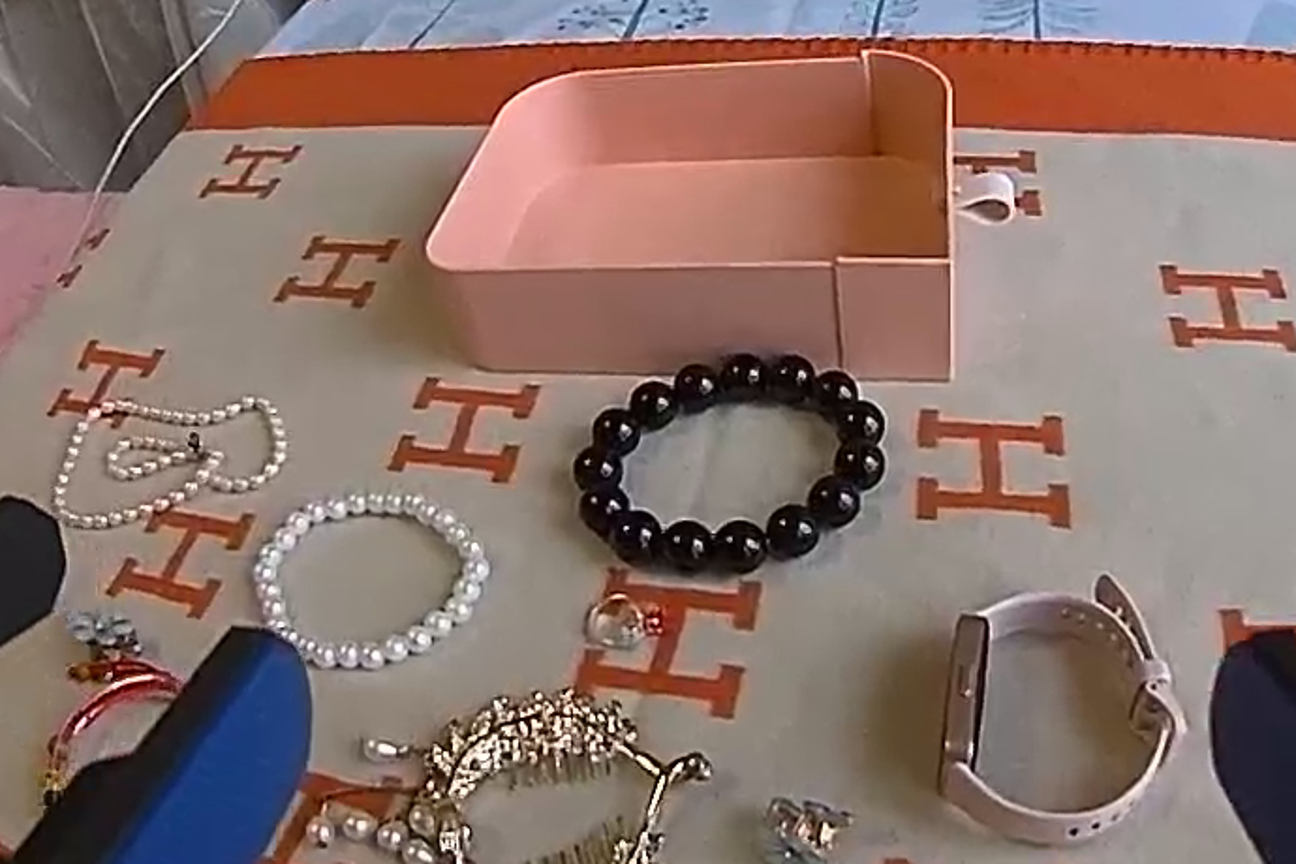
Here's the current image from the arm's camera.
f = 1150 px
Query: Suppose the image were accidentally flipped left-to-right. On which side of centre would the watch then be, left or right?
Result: left
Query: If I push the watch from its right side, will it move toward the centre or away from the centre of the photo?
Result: toward the centre
